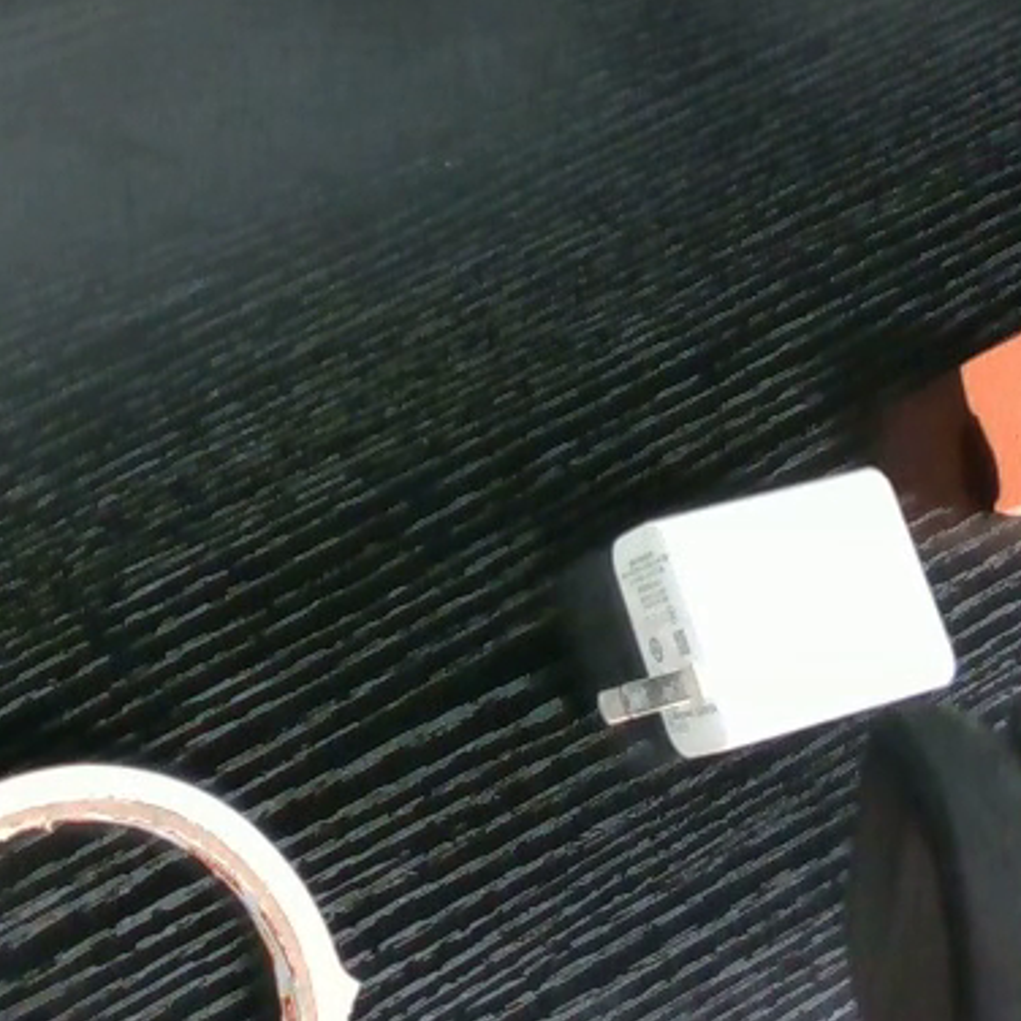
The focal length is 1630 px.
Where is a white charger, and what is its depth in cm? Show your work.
Location: (769, 615)
Edges: (583, 670), (920, 565)
Apparent size = √((920 - 583)² + (670 - 565)²) = 353 px
Physical size ≈ 7.1 cm
Depth = focal length × physical size / apparent size = 1630 × 7.1 / 353 = 32.8 cm
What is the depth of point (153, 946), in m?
0.30
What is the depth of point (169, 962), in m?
0.30
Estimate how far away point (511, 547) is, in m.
0.34
